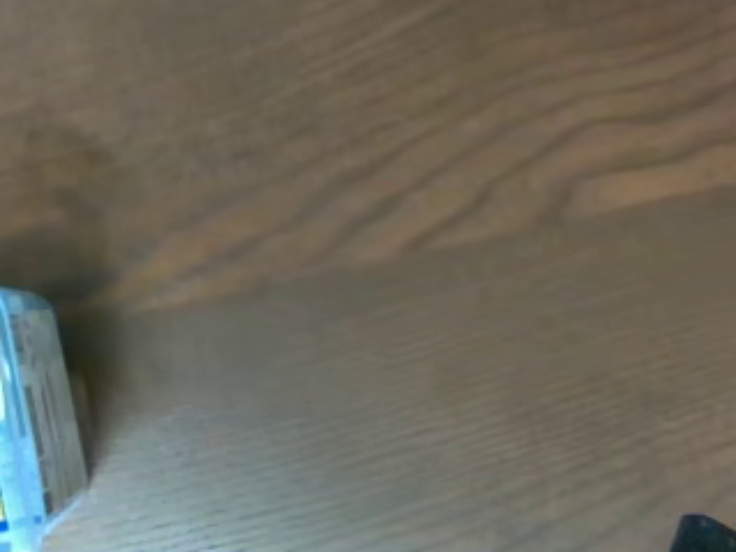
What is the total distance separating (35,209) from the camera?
37.1 centimetres

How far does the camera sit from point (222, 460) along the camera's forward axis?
0.367 m

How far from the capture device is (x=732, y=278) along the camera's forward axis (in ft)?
1.227

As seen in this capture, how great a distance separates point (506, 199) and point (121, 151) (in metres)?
0.194

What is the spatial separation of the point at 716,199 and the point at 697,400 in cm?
9.6

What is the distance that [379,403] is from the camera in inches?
14.53

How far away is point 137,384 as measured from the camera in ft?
1.208

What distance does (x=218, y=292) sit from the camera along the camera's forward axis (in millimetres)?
370

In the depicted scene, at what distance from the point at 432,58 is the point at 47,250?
21.7 centimetres

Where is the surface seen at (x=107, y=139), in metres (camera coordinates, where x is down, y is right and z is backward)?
(-0.070, -0.134, -0.373)

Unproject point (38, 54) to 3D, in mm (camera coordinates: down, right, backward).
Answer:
(-115, -171, -375)

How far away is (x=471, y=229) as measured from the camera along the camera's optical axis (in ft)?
1.224

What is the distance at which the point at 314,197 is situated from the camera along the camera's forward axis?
373 mm

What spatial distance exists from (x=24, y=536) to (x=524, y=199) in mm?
272

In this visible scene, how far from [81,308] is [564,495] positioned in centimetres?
25.6

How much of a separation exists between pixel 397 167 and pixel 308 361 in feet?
0.345

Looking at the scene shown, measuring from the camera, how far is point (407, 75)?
0.376 metres

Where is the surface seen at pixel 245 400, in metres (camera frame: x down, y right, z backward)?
(0.062, -0.062, -0.368)
